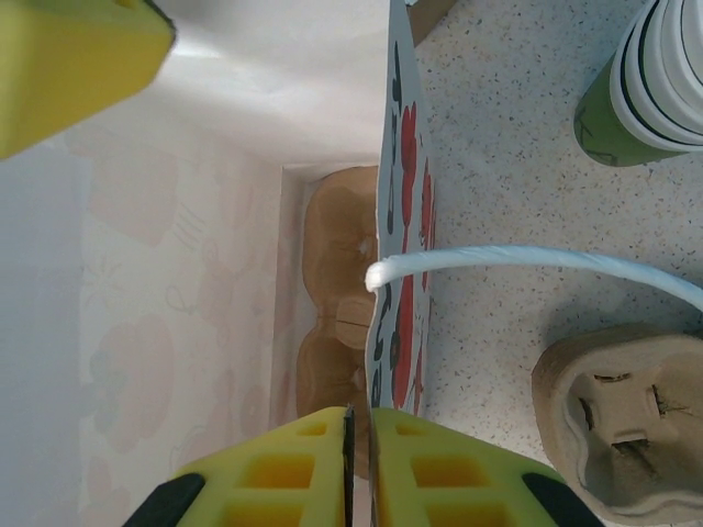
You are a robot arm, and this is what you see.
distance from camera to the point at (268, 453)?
70 millimeters
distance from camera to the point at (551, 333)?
330 millimeters
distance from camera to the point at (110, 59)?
77 millimeters
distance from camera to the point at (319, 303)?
318 millimeters
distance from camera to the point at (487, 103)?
333 millimeters
